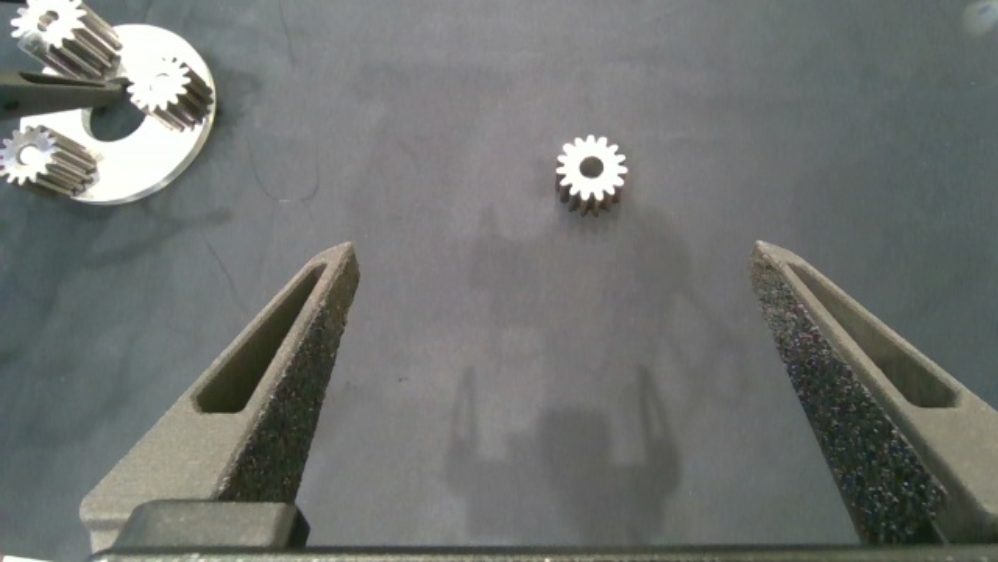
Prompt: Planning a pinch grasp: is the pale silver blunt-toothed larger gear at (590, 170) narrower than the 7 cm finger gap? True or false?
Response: True

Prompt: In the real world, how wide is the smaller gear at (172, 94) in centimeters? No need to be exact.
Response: 4 cm

